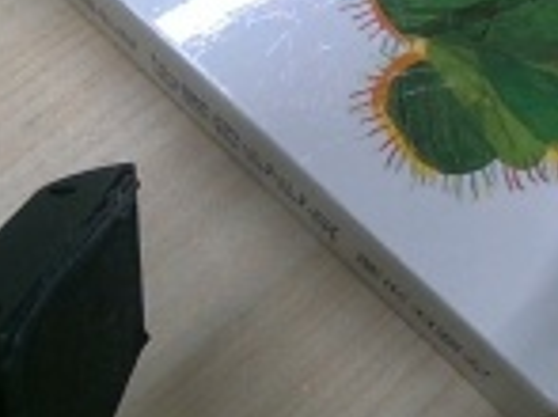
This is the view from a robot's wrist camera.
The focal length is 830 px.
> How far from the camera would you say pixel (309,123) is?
11.4 cm
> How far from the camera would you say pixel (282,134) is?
11.3 cm
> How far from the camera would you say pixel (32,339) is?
6.8 cm
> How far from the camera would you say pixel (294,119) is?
11.4 cm
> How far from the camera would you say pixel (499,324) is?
10.5 cm
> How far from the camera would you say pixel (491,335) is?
10.5 cm
